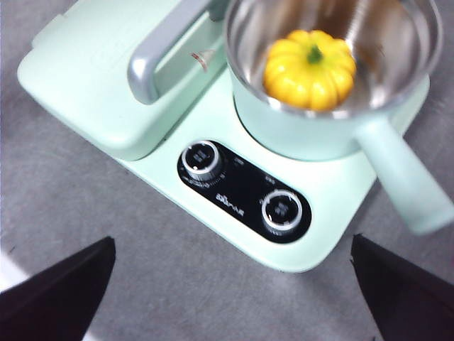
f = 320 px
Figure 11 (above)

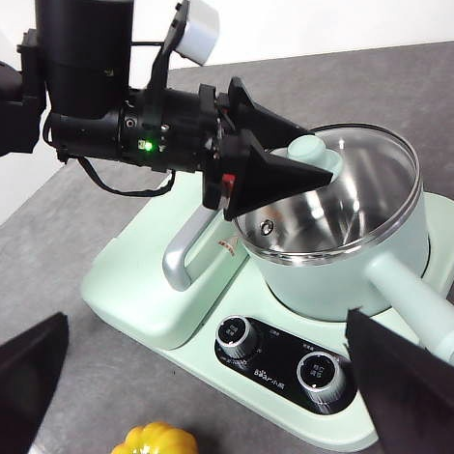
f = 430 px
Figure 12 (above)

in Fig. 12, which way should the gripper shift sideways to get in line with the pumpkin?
left
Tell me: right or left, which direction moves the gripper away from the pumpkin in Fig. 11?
left
